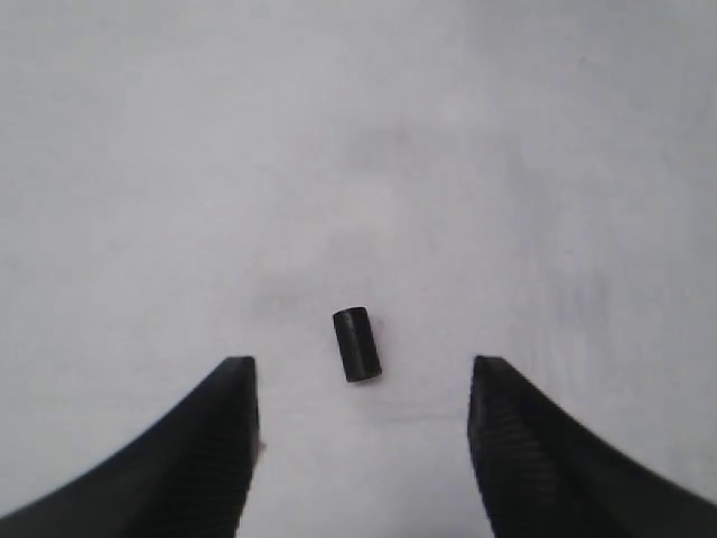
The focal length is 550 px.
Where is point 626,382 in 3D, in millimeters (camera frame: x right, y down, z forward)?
(134, 69, 279)

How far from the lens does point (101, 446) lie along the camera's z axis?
272 mm

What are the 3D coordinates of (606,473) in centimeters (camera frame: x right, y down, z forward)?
(3.3, 3.0, 7.4)

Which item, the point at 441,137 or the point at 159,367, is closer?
the point at 159,367

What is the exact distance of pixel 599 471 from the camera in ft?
0.24

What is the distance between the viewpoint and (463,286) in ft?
0.97

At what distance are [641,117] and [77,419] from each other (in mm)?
352

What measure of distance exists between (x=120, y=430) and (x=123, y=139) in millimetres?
165

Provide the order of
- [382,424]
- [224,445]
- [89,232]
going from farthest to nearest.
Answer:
[89,232]
[382,424]
[224,445]

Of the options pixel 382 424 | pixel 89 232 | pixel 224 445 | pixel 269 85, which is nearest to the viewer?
pixel 224 445

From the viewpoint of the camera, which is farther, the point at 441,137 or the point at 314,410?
the point at 441,137

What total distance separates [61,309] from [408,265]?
18.6cm

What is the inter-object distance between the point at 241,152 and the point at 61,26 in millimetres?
153

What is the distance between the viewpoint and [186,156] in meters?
0.33

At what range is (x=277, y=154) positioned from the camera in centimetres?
32.5

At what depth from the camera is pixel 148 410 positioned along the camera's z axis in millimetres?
277

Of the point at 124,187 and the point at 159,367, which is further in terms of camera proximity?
the point at 124,187

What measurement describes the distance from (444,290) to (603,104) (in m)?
0.15

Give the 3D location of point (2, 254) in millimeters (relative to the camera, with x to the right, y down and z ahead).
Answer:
(-195, 5, 306)

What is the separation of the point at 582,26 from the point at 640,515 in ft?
1.17

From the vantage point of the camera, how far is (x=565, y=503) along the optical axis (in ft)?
0.23

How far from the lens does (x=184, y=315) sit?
29.3 centimetres

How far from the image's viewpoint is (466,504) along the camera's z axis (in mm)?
261
